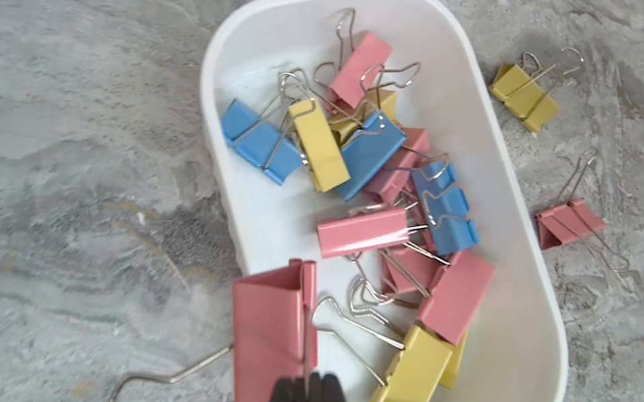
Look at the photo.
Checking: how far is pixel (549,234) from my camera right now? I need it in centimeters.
~35.2 centimeters.
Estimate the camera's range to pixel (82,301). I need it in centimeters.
~23.0 centimeters.
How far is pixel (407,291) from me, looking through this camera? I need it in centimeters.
~28.2 centimeters.
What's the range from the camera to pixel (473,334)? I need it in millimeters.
~310 millimeters.
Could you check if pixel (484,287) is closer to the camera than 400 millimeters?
Yes.
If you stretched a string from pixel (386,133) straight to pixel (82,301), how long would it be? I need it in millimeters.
~180 millimeters.
